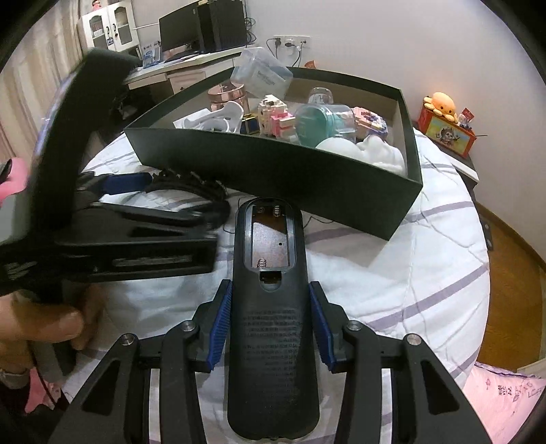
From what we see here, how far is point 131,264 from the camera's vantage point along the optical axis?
0.079 meters

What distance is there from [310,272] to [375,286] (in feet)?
0.143

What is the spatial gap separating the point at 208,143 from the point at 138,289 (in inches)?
4.63

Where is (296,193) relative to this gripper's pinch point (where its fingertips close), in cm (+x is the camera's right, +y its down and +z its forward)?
(1.8, -6.5, 1.6)

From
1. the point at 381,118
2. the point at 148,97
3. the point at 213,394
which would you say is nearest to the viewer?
the point at 213,394

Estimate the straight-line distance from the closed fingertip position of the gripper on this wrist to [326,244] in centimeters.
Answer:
4.9

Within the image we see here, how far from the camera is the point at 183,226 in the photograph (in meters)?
0.106

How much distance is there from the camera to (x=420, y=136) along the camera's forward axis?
219 millimetres

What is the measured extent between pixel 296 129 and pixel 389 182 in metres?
0.119

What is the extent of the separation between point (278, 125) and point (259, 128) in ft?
0.134

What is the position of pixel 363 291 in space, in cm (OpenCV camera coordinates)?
(5.8, 3.5, 11.7)

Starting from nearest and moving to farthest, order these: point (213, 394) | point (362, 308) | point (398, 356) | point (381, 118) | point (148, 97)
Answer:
1. point (398, 356)
2. point (213, 394)
3. point (362, 308)
4. point (381, 118)
5. point (148, 97)

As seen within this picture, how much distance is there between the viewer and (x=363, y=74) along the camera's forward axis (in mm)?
884

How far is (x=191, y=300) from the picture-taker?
121mm

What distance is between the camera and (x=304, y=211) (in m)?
0.156

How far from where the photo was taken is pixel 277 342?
8.8 centimetres

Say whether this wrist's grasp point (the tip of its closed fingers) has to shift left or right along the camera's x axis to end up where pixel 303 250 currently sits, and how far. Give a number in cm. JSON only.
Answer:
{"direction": "right", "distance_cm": 1.9}

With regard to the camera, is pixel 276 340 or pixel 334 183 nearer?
pixel 276 340

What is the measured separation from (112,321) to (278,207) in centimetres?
14.7

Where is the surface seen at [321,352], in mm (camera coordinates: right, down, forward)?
(22, 48, 75)

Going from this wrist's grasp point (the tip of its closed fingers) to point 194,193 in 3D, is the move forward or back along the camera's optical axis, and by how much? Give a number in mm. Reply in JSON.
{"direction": "forward", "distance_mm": 46}

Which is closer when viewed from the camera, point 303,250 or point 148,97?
point 303,250

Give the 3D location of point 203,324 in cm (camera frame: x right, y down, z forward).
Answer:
(-2.7, 3.7, 7.7)

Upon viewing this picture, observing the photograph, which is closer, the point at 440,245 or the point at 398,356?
the point at 398,356

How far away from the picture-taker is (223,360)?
0.325 feet

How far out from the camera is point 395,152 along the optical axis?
0.118 m

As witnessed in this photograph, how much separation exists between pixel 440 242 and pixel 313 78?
0.281 metres
